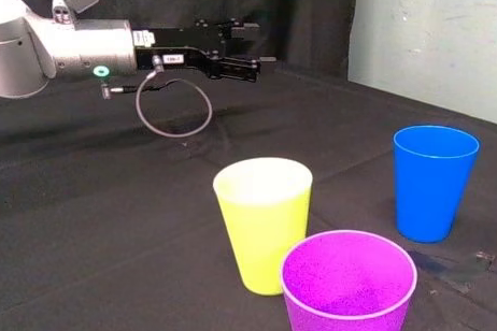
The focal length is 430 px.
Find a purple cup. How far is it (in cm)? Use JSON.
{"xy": [349, 281], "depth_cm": 23.6}
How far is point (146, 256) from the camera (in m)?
0.34
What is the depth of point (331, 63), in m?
0.97
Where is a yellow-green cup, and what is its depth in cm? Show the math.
Position in the image: (274, 187)
Opposite edges: (229, 236), (307, 212)
Size in the image = sqrt((307 - 229)^2 + (236 - 212)^2) = 82 px
Physical size: about 5.3 cm
Distance from the camera = focal length * physical size / size in the image = 430 * 5.3 / 82 = 27.8 cm
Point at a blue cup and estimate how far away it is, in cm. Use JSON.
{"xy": [429, 157], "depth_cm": 29.9}
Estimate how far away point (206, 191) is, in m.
0.43
